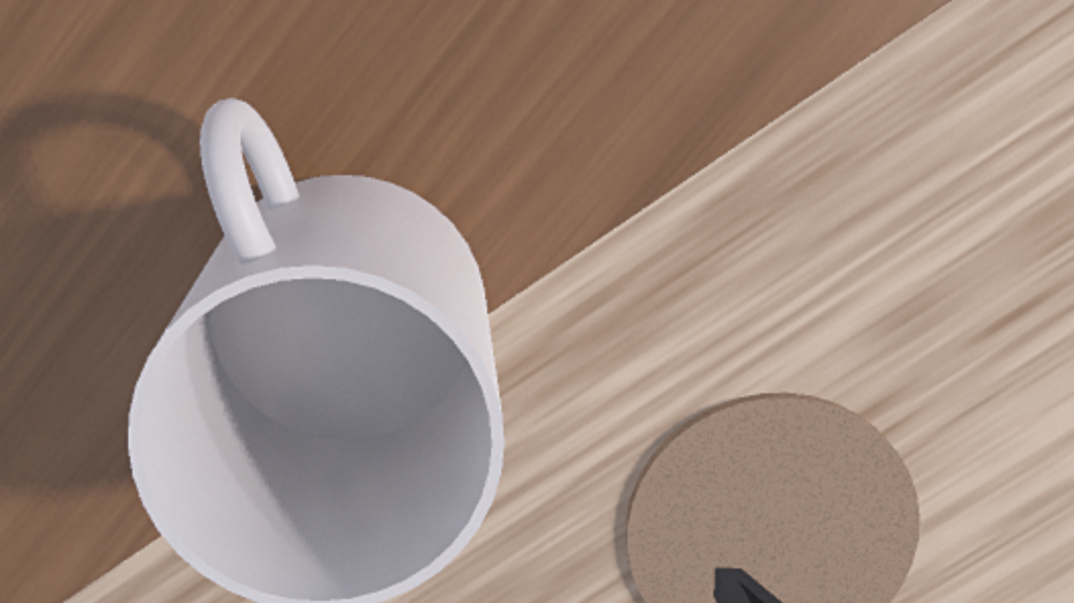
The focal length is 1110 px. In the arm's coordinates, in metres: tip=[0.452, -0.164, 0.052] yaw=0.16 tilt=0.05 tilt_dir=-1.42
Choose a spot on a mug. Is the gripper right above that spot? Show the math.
Mug: at (318, 388)
Going straight down, the gripper lands at: (384, 285)
Gap right in the image ≈ -0.026 m
Gap up in the image ≈ -0.065 m
Image right, in the arm's axes = (cos(yaw), sin(yaw)) = (cos(0.16), sin(0.16)) = (0.987, 0.159)
Image up, in the arm's axes = (-sin(yaw), cos(yaw)) = (-0.159, 0.987)
Move = gap right · image right + gap up · image up = -0.026 · (0.987, 0.159) + (-0.065) · (-0.159, 0.987) = (-0.015, -0.068) m
Goal = tip + move = (0.452, -0.164) + (-0.015, -0.068) = (0.437, -0.232) m
Length of the move = √((-0.015)² + (-0.068)²) = 0.070 m
Lined up (within 0.02 m)? 0.070 ≥ 0.02, so no
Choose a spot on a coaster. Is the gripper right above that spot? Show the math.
Coaster: at (773, 514)
Going straight down, the gripper lands at: (384, 285)
Gap right in the image ≈ 0.125 m
Gap up in the image ≈ -0.110 m
Image right, in the arm's axes = (cos(yaw), sin(yaw)) = (cos(0.16), sin(0.16)) = (0.987, 0.159)
Image up, in the arm's axes = (-sin(yaw), cos(yaw)) = (-0.159, 0.987)
Move = gap right · image right + gap up · image up = 0.125 · (0.987, 0.159) + (-0.110) · (-0.159, 0.987) = (0.141, -0.089) m
Goal = tip + move = (0.452, -0.164) + (0.141, -0.089) = (0.593, -0.253) m
Length of the move = √(0.141² + (-0.089)²) = 0.167 m
Lined up (within 0.02 m)? 0.167 ≥ 0.02, so no
